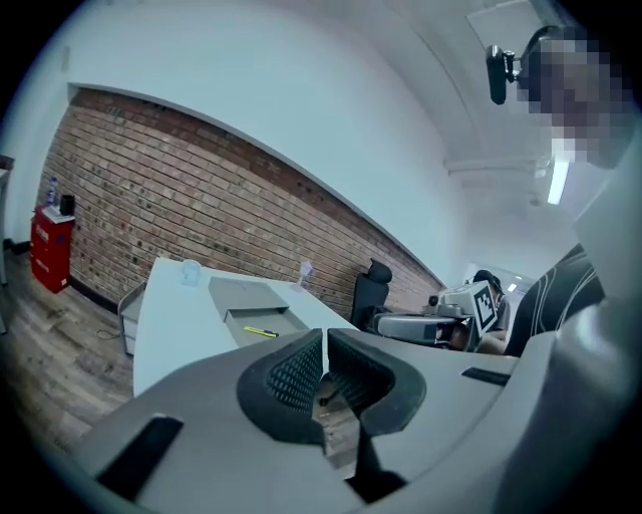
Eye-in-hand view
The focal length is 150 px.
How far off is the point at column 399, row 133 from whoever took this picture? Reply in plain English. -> I'd say 104.8 cm.
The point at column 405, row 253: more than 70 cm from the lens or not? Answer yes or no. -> yes
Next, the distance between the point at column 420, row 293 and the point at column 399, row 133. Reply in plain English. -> Roughly 220.5 cm.
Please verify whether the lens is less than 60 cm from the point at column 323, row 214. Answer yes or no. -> no
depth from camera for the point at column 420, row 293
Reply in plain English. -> Depth: 213.3 cm.
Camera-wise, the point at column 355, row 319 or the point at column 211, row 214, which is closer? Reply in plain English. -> Going with the point at column 211, row 214.
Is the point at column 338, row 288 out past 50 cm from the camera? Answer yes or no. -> yes
